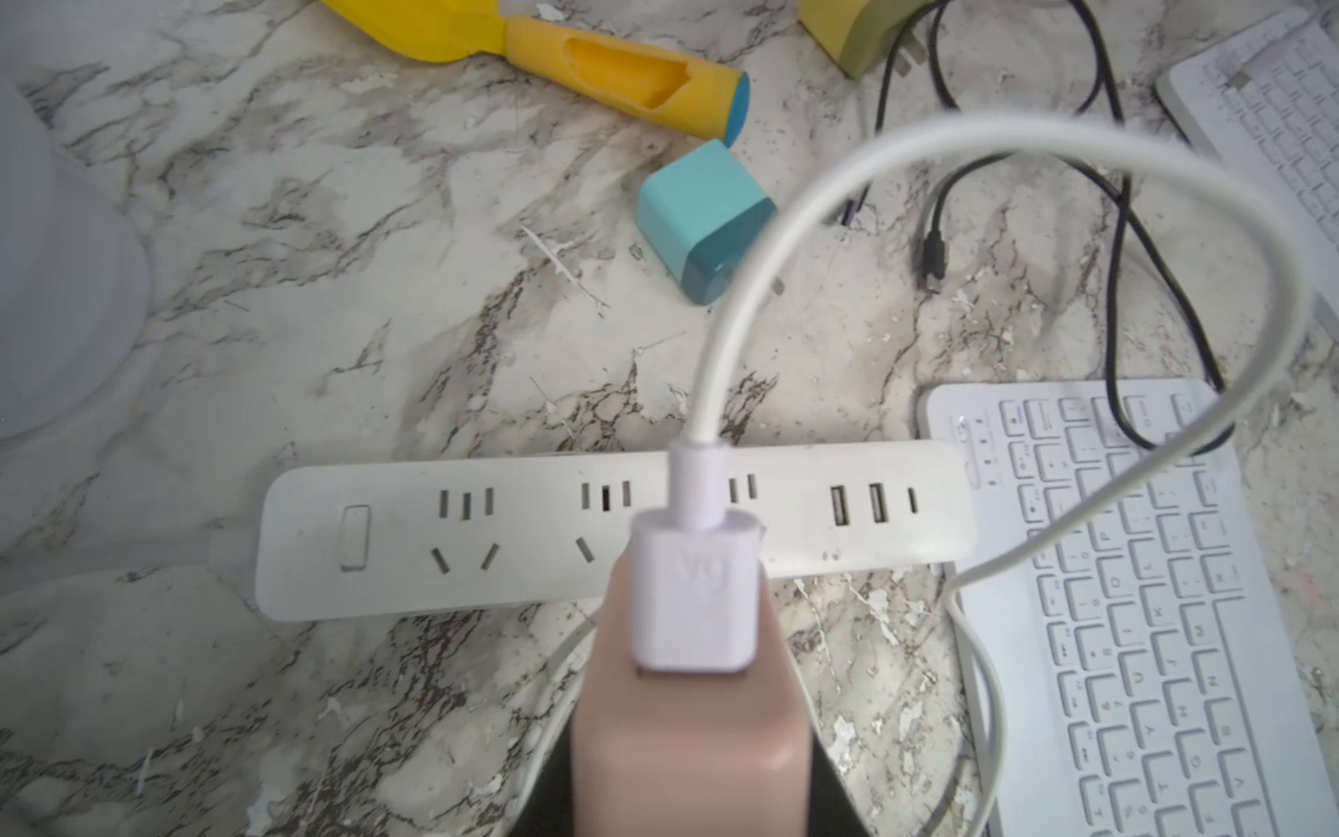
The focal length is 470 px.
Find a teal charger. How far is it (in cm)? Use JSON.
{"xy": [704, 207], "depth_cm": 17.3}
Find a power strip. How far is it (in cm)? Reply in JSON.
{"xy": [462, 533], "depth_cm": 13.9}
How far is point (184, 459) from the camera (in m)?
0.155
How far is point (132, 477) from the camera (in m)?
0.152
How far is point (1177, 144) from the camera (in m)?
0.260
